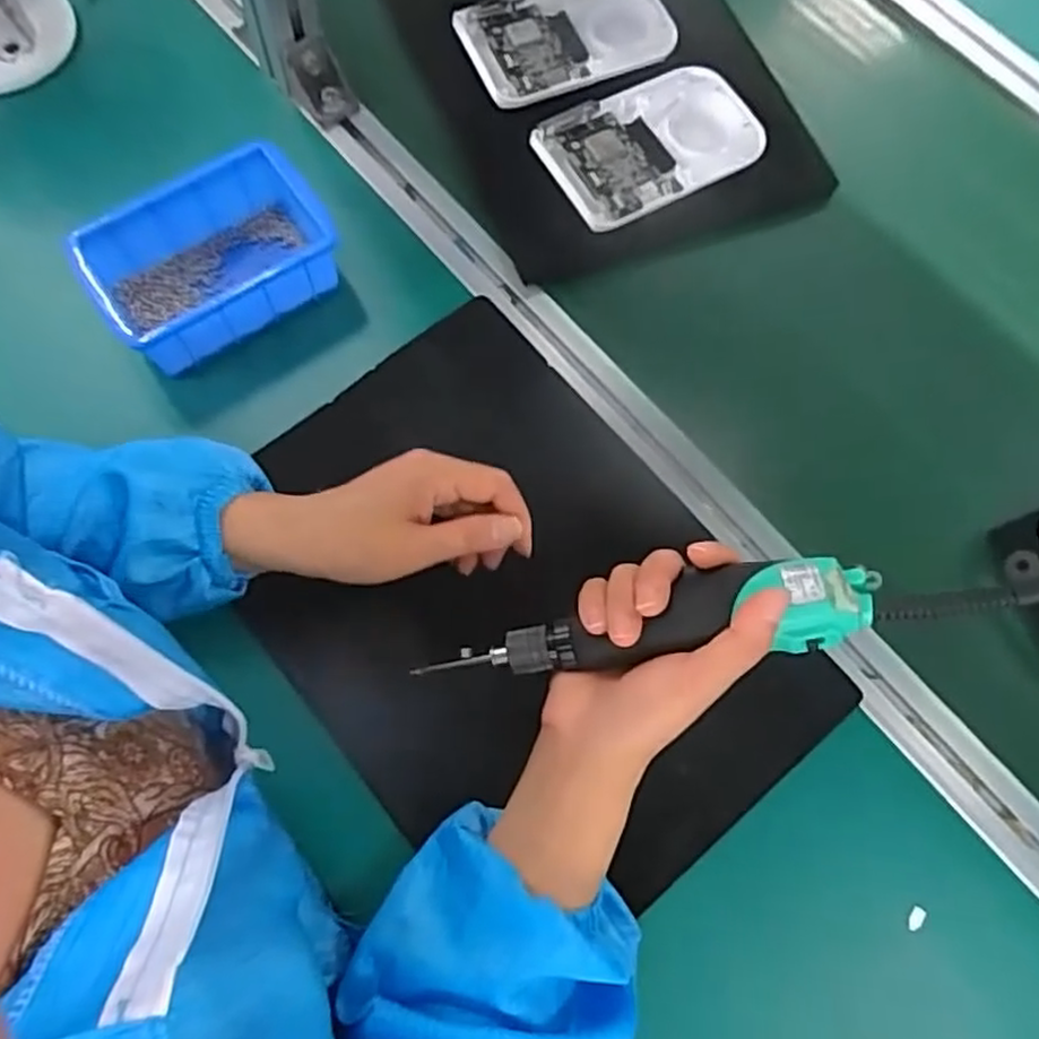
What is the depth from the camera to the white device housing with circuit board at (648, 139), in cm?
55.6
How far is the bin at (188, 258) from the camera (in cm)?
50.9
